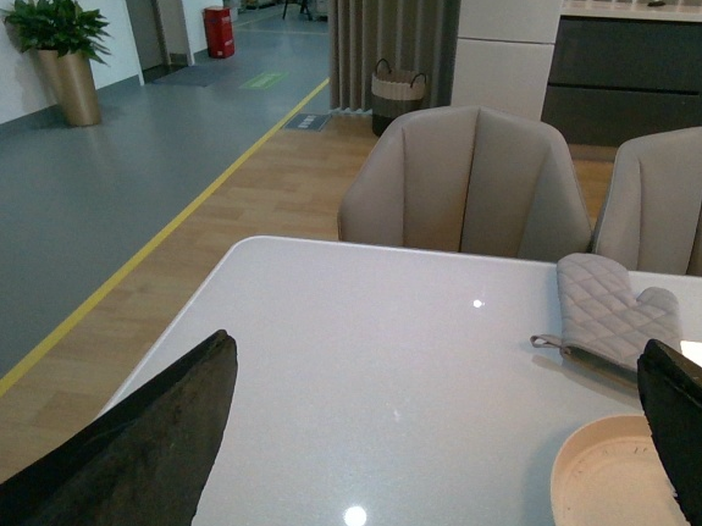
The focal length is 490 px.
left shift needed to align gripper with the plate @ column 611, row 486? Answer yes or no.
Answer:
No
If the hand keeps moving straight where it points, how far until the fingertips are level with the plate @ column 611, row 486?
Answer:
Something like 0.193 m.
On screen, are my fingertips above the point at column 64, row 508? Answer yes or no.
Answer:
Yes.
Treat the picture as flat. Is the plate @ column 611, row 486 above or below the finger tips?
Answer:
In the picture, the plate @ column 611, row 486 is below the finger tips.
